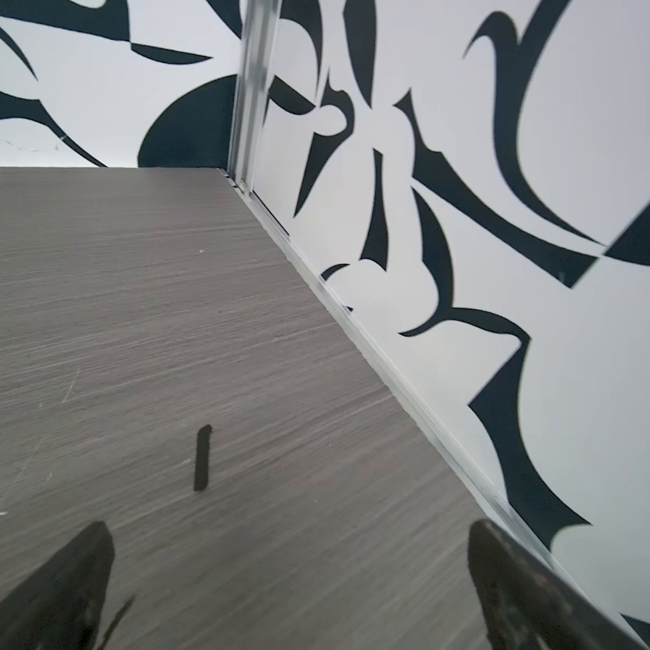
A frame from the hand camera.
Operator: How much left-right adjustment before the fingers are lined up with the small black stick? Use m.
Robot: 0.072 metres to the left
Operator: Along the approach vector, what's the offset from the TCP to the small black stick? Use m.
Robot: around 0.135 metres
